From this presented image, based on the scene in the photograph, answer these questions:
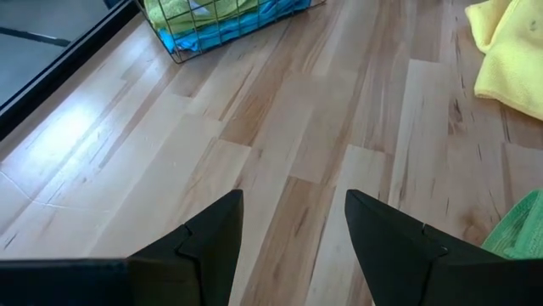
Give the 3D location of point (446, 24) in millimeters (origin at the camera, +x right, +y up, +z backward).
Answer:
(228, 172, -357)

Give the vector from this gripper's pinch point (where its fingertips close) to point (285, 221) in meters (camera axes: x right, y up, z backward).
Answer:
(0.000, -0.036, -0.119)

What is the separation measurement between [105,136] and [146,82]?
85 millimetres

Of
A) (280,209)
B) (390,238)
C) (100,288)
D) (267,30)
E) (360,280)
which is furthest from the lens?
(267,30)

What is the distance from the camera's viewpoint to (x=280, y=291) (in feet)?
0.653

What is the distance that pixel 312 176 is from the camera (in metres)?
0.249

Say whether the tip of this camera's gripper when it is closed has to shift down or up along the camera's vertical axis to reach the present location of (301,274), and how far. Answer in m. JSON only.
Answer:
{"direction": "down", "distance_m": 0.070}

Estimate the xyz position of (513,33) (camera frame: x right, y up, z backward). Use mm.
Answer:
(248, 126, -281)

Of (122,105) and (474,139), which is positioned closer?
(474,139)

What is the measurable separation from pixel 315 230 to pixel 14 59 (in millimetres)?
2569

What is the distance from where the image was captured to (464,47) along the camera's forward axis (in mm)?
329

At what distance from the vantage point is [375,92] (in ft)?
0.986

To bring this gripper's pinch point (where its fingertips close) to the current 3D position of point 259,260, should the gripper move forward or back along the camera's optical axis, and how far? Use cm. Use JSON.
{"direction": "forward", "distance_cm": 10.3}

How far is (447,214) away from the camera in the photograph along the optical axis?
22.0 cm

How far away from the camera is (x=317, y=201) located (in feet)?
0.773

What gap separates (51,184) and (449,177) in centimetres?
37.3

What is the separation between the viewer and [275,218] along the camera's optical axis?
230 mm

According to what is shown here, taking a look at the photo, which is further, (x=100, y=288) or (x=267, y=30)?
(x=267, y=30)

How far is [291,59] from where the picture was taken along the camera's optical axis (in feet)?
1.119

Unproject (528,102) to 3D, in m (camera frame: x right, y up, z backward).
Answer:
(0.243, 0.050, -0.259)

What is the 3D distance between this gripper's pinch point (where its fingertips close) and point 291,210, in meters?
0.127

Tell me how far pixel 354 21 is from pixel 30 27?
9.000 feet

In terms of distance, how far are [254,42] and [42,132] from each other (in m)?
0.272

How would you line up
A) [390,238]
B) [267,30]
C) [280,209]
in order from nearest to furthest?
[390,238]
[280,209]
[267,30]

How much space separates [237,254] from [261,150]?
0.179 m

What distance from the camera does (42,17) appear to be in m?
2.163

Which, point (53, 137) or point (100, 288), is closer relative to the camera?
point (100, 288)
